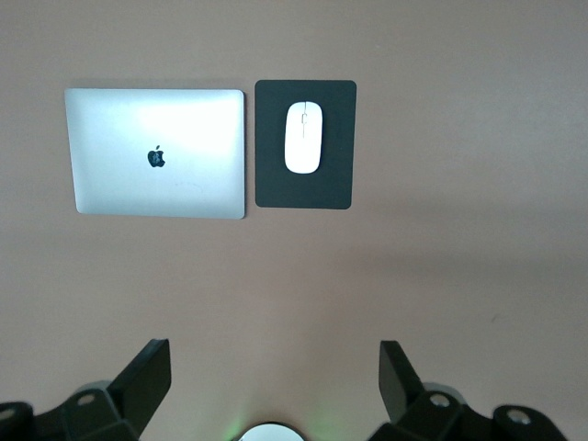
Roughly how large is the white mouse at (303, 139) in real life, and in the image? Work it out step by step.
True span ≈ 11.2 cm
Edge pixels: (303, 102), (303, 173)
Apparent span = 173 − 102 = 71 px
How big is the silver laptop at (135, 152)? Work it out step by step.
True span ≈ 30.2 cm
Edge pixels: (71, 152), (244, 154)
Apparent span = √((244 − 71)² + (154 − 152)²) = 173 px
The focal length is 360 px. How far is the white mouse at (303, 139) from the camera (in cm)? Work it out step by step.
Depth = focal length × true span ÷ apparent span = 360 × 11.2 ÷ 71 = 56.8 cm
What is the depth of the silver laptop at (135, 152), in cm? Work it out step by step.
Depth = focal length × true span ÷ apparent span = 360 × 30.2 ÷ 173 = 62.8 cm
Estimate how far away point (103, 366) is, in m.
0.70
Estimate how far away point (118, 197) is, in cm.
62.2
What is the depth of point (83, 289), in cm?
66.5
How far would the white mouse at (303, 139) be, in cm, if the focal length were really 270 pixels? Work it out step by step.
Depth = focal length × true span ÷ apparent span = 270 × 11.2 ÷ 71 = 42.6 cm
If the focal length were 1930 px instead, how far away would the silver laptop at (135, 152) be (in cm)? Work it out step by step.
Depth = focal length × true span ÷ apparent span = 1930 × 30.2 ÷ 173 = 336.9 cm
